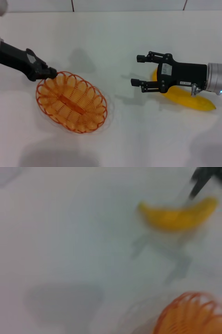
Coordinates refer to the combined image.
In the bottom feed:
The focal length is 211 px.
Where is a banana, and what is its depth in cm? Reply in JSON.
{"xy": [176, 215], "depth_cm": 42.2}
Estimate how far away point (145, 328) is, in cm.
31.3
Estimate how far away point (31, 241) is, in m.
0.383
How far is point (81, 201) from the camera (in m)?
0.463
